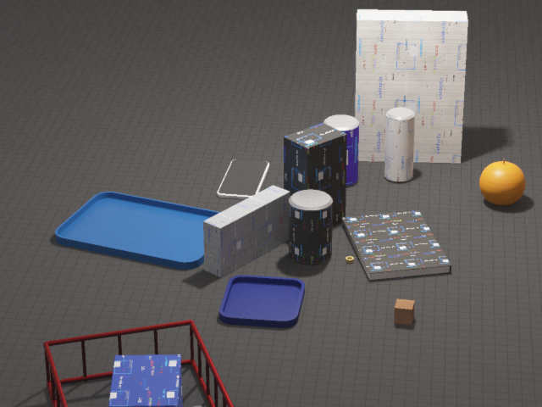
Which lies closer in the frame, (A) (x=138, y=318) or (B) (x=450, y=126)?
(A) (x=138, y=318)

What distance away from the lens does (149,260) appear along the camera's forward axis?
2780mm

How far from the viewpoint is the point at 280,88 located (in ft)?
11.350

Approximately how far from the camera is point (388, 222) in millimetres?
2878

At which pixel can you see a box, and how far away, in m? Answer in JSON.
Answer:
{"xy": [246, 231], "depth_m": 2.750}

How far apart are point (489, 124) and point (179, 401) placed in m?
1.216

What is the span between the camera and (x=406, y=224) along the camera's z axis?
2.872 metres

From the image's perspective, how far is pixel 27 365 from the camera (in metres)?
2.496

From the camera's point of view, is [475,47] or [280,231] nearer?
[280,231]

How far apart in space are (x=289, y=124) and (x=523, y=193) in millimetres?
534

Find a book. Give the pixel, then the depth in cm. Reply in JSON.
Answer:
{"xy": [395, 245], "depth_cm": 280.3}

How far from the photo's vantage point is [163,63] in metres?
3.591

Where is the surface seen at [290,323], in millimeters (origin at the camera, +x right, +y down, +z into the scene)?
(32, 190, 2590)

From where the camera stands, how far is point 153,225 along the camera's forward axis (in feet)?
9.506

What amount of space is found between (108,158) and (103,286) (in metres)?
0.498

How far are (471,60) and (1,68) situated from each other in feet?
3.377

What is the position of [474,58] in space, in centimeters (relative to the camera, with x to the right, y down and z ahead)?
(44.9, -31.8, 360.4)

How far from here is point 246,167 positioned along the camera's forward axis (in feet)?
10.161

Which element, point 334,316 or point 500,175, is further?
point 500,175
